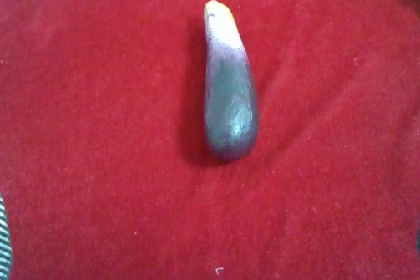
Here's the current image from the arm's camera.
The distance separating the eggplant at (228, 85) from the fingertips is 0.271 m.
